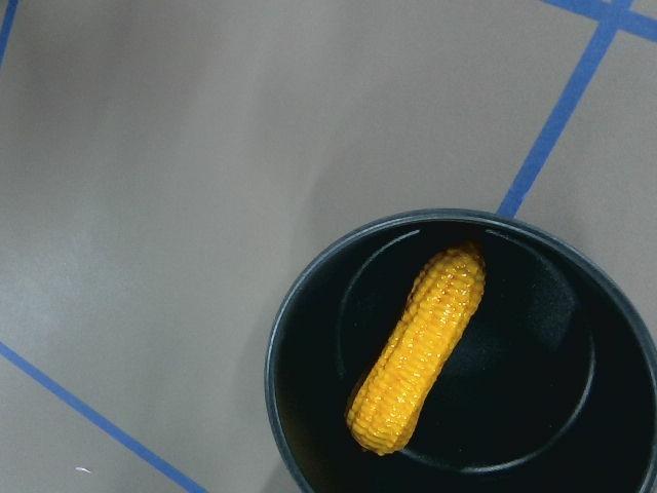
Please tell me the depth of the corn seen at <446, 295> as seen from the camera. It's roughly 0.248 meters from the lens.
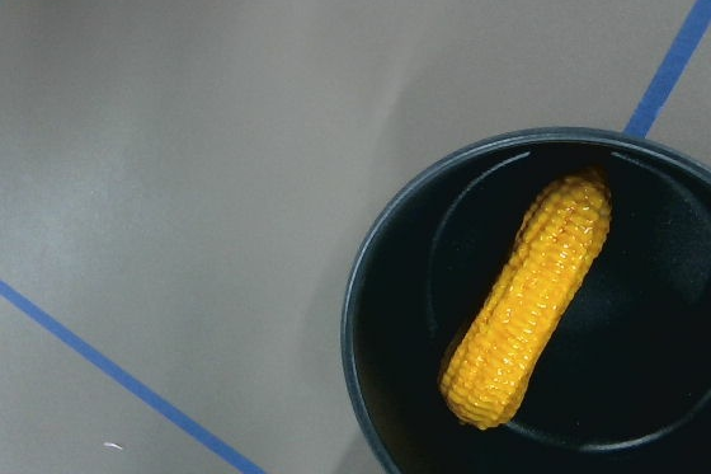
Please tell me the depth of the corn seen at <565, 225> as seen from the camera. It's roughly 0.249 meters from the lens.
